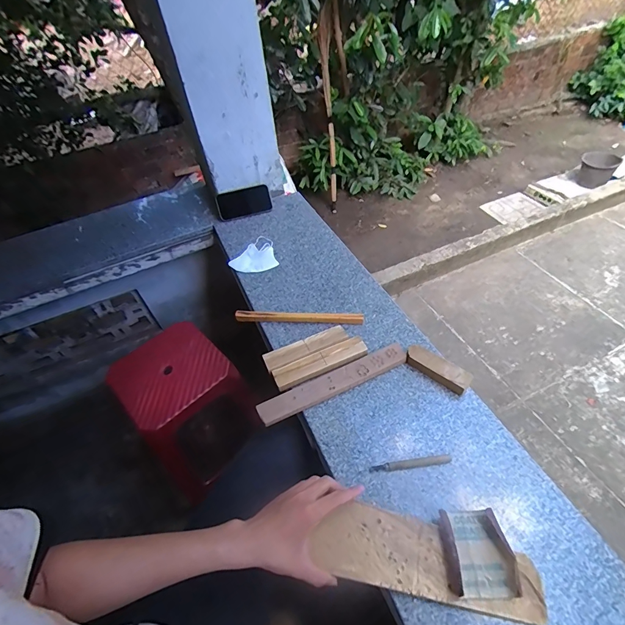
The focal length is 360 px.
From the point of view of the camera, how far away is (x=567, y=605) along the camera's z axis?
1.524 feet

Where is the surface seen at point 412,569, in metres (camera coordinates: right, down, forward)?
(0.132, 0.341, 0.483)

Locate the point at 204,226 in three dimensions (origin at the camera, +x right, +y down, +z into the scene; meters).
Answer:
(-0.323, -0.258, 1.087)

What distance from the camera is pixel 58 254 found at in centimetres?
113.2

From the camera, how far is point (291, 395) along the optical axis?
0.685 m

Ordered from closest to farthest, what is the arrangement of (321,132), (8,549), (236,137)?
(8,549) < (236,137) < (321,132)

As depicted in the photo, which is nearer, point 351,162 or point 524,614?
point 524,614

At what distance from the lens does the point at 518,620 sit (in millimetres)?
453

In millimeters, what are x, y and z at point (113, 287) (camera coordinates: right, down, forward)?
(-647, -83, 1187)

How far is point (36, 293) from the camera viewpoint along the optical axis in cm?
103.5

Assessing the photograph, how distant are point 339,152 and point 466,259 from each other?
122.8 cm

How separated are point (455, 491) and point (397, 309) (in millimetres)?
383

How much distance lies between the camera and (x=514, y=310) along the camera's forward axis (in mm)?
1844

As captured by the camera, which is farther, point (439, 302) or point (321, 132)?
point (321, 132)

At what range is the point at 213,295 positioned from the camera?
4.372 ft

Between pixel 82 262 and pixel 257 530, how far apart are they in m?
0.983

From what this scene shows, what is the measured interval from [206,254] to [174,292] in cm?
24.1

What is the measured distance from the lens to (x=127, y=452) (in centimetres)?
130.0

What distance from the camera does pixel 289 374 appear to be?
0.714 m

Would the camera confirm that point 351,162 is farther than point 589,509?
Yes

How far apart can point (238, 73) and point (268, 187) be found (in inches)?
12.00

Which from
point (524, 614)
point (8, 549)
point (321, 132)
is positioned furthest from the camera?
point (321, 132)

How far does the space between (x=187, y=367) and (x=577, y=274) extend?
80.33 inches
